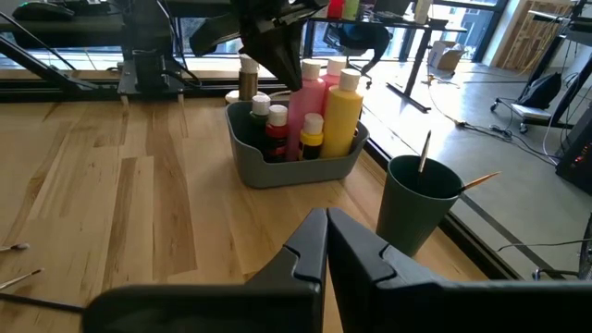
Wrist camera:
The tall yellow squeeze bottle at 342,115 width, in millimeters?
49 millimeters
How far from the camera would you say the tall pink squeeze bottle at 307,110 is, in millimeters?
436 millimeters
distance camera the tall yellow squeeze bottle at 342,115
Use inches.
16.5 inches
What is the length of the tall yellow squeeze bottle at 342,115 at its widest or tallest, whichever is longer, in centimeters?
12.7 centimeters
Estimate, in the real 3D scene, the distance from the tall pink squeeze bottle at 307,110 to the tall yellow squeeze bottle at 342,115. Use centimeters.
5.3 centimeters
